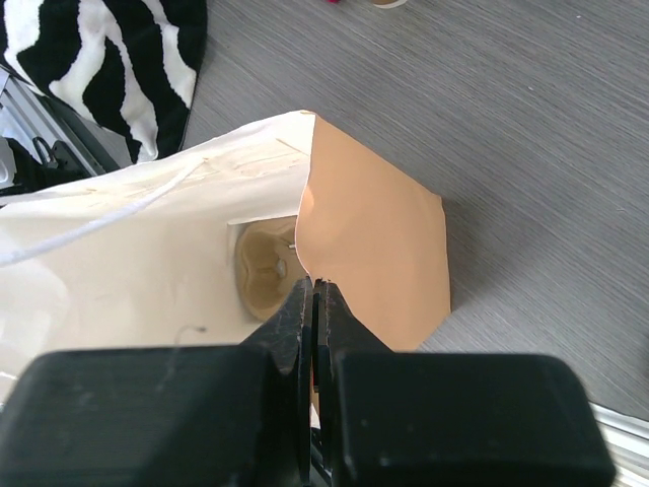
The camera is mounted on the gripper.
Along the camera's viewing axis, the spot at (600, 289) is 32 cm out.
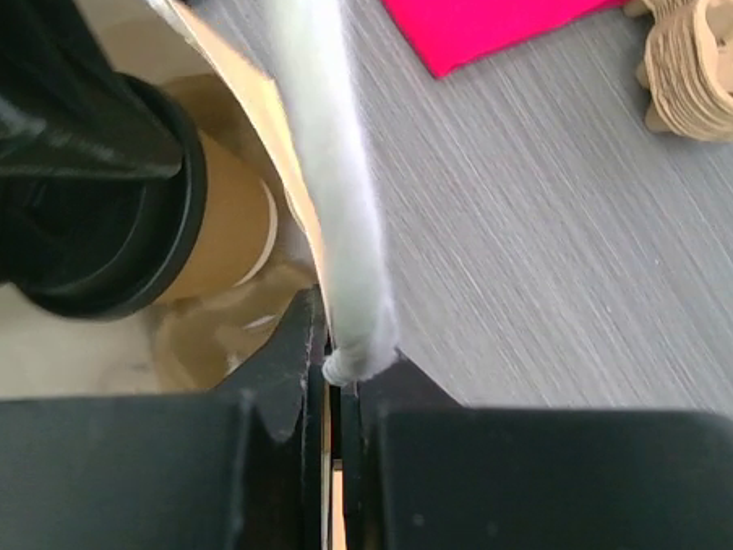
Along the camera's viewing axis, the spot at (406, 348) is 45 cm out.
